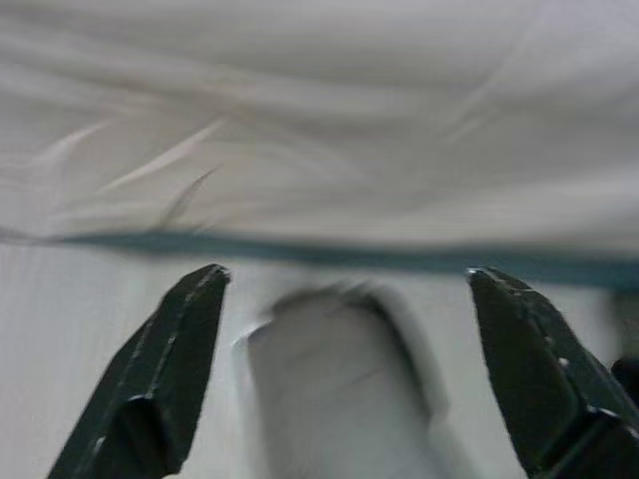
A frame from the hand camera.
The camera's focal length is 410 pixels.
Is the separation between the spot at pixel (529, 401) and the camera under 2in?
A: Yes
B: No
B
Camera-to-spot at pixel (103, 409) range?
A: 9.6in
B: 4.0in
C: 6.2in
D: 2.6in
D
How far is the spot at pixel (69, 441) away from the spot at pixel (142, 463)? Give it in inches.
0.5in
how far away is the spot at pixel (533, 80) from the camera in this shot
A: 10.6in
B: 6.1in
B
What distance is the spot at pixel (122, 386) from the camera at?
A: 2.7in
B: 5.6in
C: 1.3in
A
